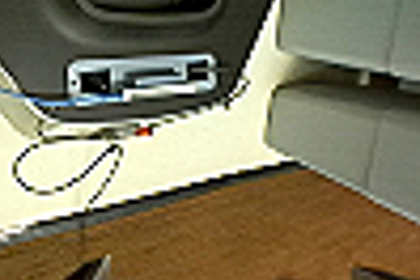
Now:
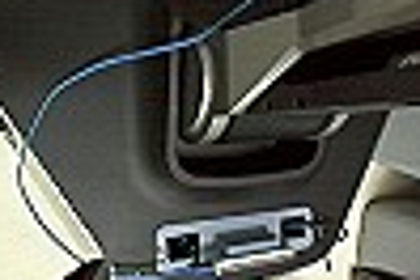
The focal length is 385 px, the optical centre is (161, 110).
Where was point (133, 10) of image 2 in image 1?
out of view
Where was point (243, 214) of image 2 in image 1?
[151, 55]
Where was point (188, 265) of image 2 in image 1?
[99, 94]
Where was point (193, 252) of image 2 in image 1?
[104, 89]
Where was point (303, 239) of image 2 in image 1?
[206, 82]
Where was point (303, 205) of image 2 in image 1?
[206, 51]
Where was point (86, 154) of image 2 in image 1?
out of view
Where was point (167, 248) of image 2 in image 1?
[79, 81]
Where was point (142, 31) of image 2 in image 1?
out of view
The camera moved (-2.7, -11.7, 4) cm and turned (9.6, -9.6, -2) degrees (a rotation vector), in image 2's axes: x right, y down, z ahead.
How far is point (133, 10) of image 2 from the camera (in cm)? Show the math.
In image 1: out of view, so can't triangulate
Depth ≈ 42.0 cm
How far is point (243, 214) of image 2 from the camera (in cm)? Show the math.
In image 1: (151, 55)
Lens distortion: small
Without the rotation = (151, 55) rotated by (-9.6, 9.6, 2) degrees = (217, 121)
Parallax in y = 121 - 214 = -93 px
Pixels from centre = 121 - 110 = 11 px
Depth = (focal length · move down - pixels from centre · move ahead) / parallax = (385 · (-11.7) - 11 · 4) / (-93) = (-4504.5 - 44) / (-93) = -4548.5 / (-93) = 48.9 cm
